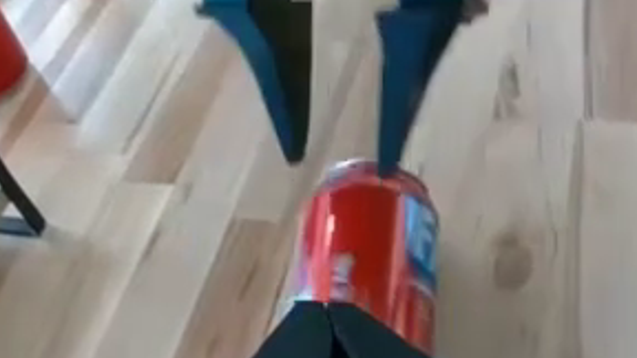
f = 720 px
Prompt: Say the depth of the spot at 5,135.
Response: 49.0 centimeters.

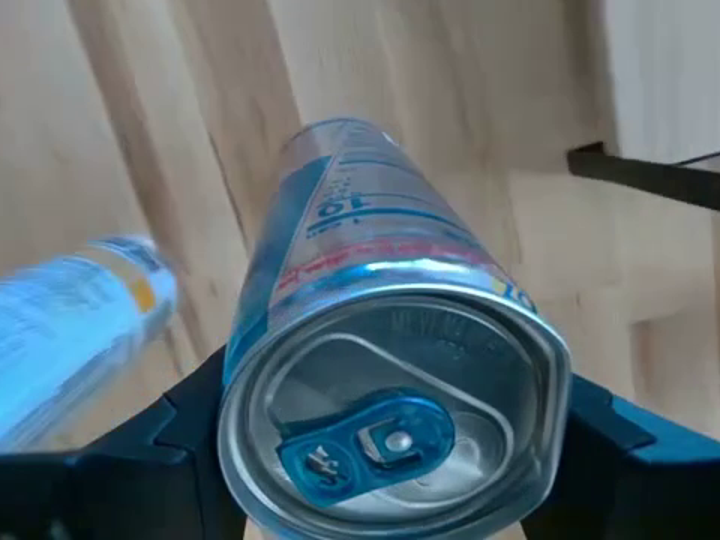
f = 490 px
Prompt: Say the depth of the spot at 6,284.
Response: 15.4 centimeters.

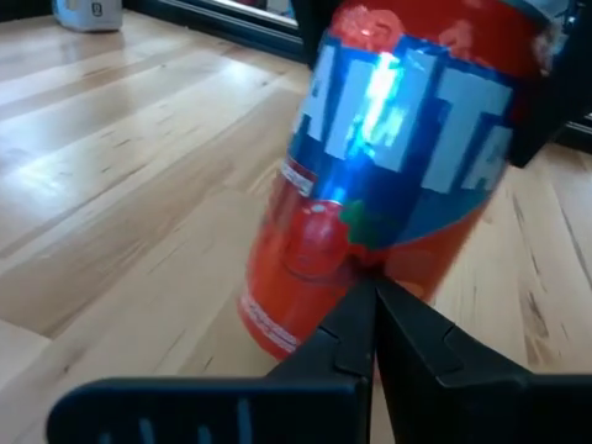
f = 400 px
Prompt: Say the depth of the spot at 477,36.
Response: 9.1 centimeters.

